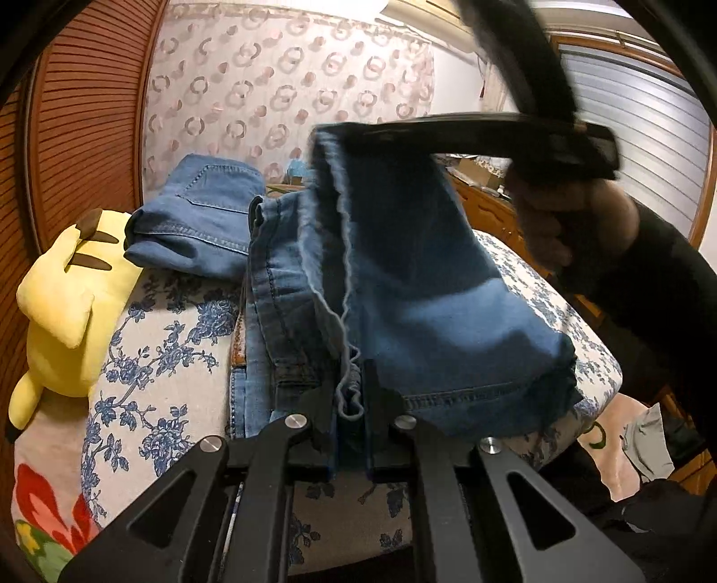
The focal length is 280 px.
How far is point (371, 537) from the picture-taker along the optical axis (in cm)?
10.5

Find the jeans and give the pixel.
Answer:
[416, 315]

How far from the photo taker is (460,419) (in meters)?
0.14

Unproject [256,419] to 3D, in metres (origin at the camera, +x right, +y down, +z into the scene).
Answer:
(-0.049, 0.061, 0.128)

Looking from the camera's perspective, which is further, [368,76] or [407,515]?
[368,76]

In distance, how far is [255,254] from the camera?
0.619 feet

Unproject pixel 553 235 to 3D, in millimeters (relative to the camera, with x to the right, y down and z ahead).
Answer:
(126, -41, 136)

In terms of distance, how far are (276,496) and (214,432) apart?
10.8 cm

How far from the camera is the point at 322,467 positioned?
0.06m

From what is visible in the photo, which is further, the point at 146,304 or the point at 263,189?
the point at 263,189

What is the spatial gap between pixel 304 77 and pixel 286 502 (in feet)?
7.06

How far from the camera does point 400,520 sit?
0.12m

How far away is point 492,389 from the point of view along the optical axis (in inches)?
6.00

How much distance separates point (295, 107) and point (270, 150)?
14.21 inches

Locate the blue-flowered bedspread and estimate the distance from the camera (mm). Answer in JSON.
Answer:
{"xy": [170, 358], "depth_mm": 160}

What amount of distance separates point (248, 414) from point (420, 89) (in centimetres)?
240.5

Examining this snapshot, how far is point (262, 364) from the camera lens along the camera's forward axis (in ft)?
0.49

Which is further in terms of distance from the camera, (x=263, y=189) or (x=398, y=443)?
(x=263, y=189)

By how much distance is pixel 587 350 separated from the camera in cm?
30.3

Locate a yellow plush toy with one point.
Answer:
[72, 296]
